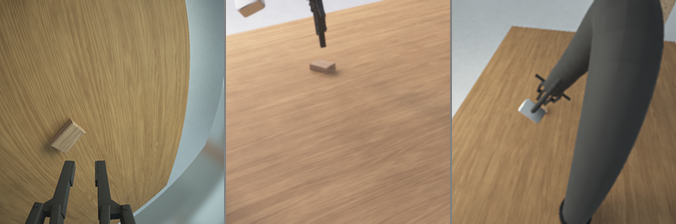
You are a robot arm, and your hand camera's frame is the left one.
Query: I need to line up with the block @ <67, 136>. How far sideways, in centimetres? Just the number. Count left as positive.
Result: 2.5
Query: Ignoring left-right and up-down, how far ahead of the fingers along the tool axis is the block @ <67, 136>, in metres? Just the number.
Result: 0.040
